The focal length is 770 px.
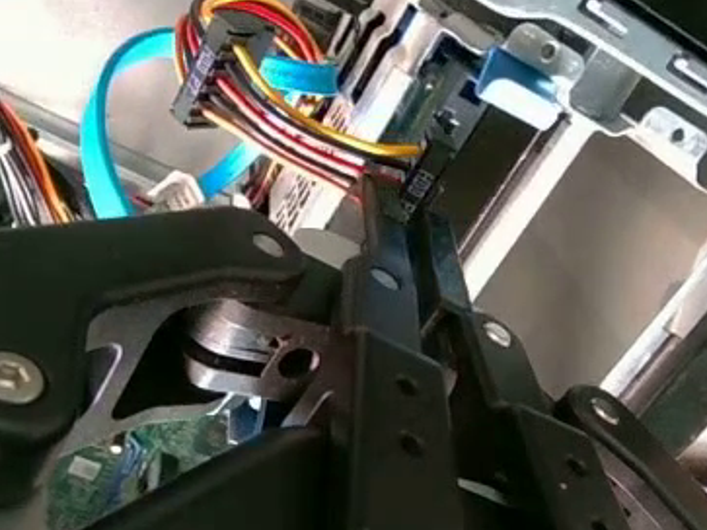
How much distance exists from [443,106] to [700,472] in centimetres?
35.2

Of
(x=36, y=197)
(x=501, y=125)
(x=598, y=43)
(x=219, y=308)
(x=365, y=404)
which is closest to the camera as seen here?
(x=365, y=404)

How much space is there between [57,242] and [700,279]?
0.140 metres

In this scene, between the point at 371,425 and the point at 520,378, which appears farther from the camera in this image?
the point at 520,378

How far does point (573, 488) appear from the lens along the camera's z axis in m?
0.089

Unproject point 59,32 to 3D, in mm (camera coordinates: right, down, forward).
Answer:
(-113, -89, 295)

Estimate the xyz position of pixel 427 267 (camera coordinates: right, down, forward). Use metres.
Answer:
(0.013, 0.001, 0.140)

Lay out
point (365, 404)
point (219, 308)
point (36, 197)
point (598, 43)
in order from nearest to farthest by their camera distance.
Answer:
point (365, 404), point (219, 308), point (598, 43), point (36, 197)

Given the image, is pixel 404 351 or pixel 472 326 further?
pixel 472 326

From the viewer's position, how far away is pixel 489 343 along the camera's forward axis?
12.2 centimetres

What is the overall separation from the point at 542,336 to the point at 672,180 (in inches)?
2.60

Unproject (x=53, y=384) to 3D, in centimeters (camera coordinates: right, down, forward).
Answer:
(-2.8, 1.1, 7.2)

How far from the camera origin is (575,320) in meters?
0.245

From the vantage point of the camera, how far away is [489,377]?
0.113 m

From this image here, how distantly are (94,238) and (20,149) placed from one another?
0.167 metres

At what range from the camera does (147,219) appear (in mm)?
102

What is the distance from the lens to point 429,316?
0.130 m

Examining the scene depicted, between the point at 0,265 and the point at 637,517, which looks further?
the point at 637,517

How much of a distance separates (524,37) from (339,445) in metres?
0.101

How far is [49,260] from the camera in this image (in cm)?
8.6

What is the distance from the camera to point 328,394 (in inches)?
3.77

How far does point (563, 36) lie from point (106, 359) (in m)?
0.111

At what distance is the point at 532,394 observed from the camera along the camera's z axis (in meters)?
0.113
